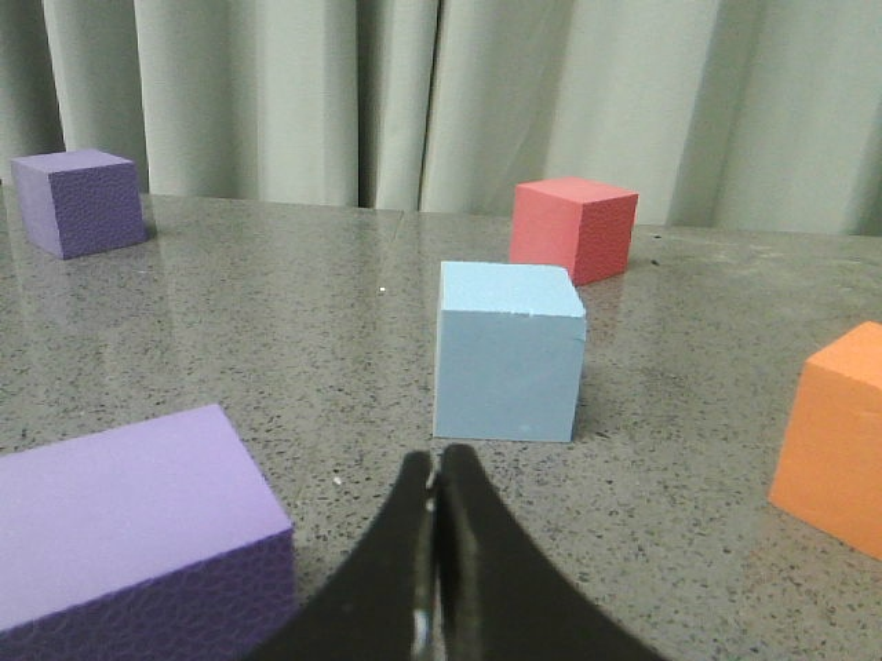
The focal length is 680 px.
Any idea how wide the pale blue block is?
6 cm
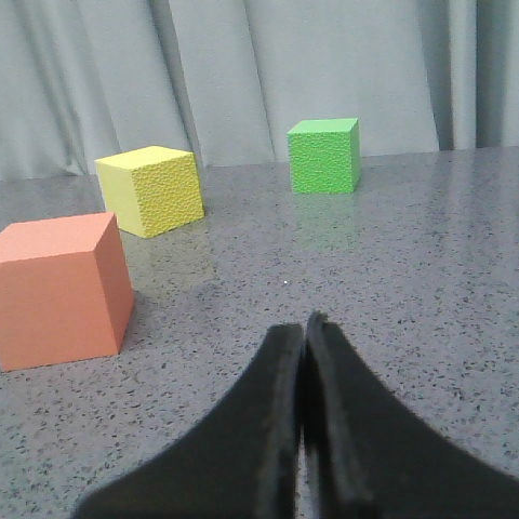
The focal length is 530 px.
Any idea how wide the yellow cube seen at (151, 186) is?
8 cm
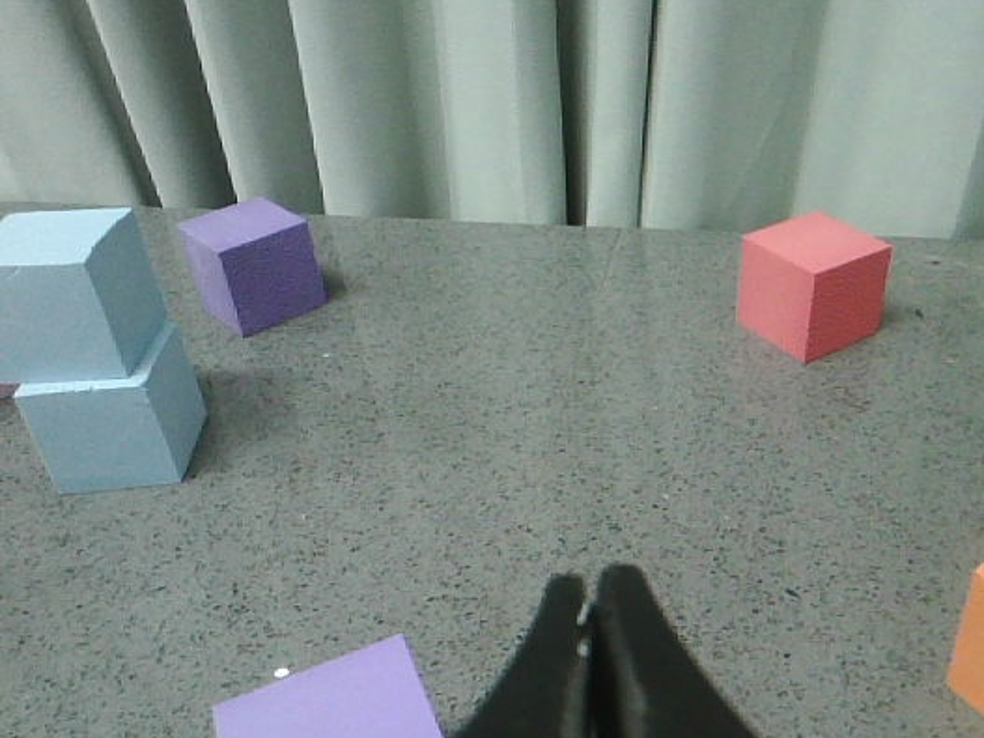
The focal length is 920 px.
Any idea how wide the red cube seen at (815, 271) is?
8 cm
